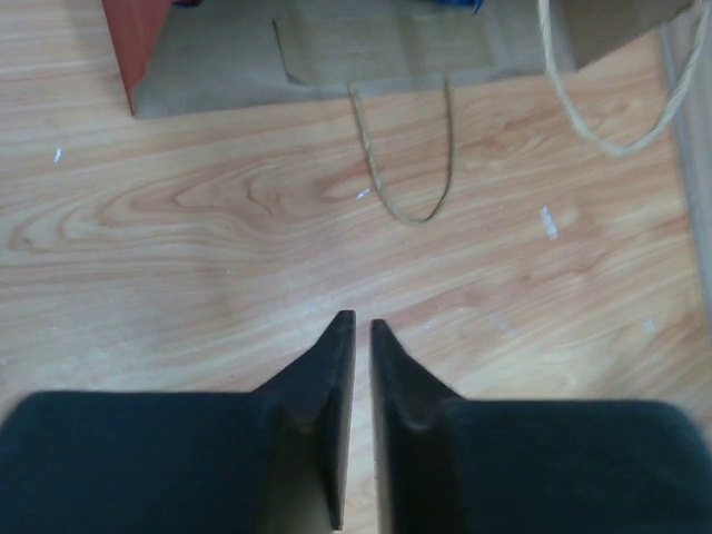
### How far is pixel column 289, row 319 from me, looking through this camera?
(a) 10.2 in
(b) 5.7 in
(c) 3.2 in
(a)

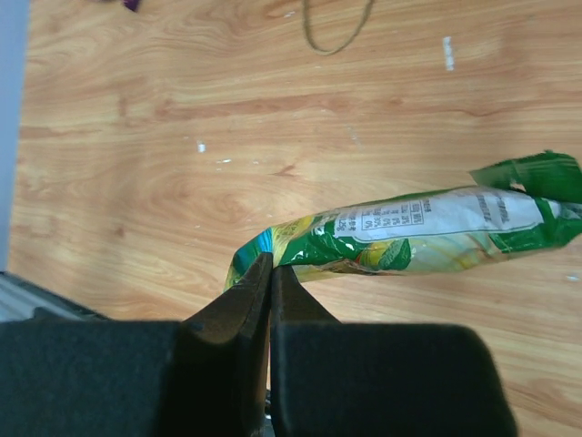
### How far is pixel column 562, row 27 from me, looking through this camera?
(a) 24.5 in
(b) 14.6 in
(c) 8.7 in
(c)

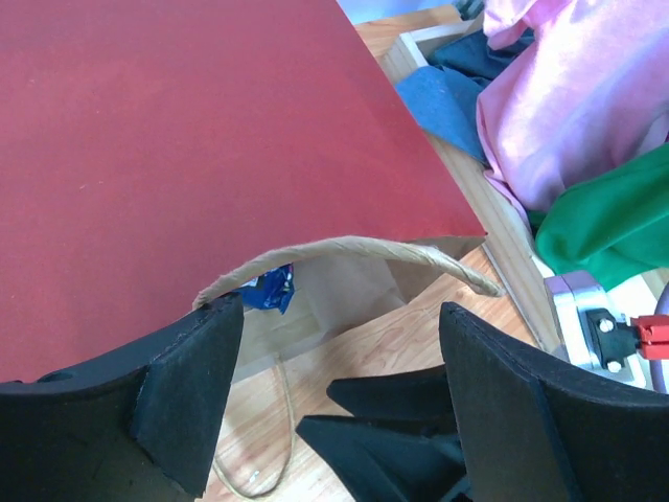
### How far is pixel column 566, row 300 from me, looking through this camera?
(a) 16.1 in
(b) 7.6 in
(b)

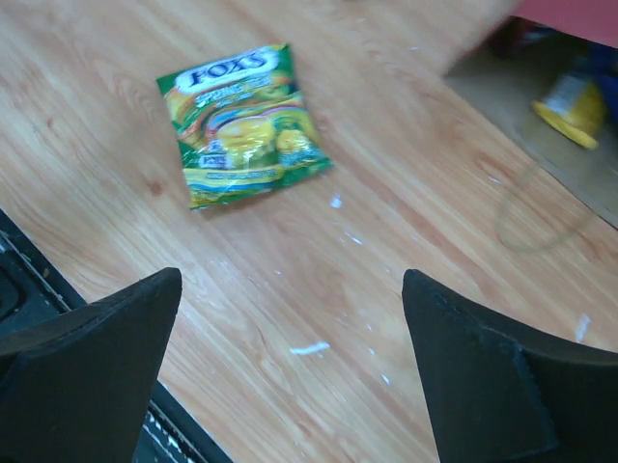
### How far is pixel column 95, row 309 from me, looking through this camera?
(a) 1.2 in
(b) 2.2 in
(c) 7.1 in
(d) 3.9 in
(d)

